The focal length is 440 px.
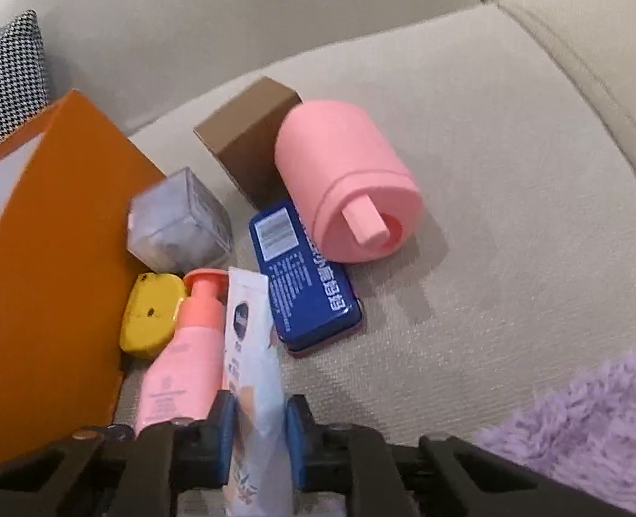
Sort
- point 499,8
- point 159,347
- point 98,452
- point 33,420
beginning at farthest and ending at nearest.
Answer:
1. point 499,8
2. point 159,347
3. point 33,420
4. point 98,452

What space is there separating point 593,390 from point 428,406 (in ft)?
0.232

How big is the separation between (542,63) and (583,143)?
88 millimetres

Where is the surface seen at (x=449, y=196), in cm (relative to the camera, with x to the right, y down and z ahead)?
(7.2, -3.5, 23.8)

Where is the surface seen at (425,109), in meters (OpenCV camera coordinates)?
(0.074, -0.101, 0.289)

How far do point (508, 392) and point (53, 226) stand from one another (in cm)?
24.1

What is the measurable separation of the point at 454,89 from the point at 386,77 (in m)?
0.063

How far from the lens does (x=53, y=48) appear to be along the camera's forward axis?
17.81 inches

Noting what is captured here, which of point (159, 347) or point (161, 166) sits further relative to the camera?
point (161, 166)

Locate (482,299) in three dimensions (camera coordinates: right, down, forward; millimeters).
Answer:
(76, 17, 196)

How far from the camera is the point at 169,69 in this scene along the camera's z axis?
47.2 cm

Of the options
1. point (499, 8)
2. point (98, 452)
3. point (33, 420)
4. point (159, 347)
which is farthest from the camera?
point (499, 8)

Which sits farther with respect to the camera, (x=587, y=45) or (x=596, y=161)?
(x=587, y=45)

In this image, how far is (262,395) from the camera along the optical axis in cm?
12.0

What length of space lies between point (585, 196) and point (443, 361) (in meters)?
0.116

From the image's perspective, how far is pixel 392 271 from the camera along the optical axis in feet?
0.733

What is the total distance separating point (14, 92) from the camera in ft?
1.356

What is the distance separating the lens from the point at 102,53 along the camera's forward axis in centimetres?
45.8

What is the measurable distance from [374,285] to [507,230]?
0.074 meters

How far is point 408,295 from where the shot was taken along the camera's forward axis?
0.212 meters

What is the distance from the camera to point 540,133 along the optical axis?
0.778ft

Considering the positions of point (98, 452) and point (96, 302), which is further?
point (96, 302)

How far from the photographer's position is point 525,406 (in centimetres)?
16.1
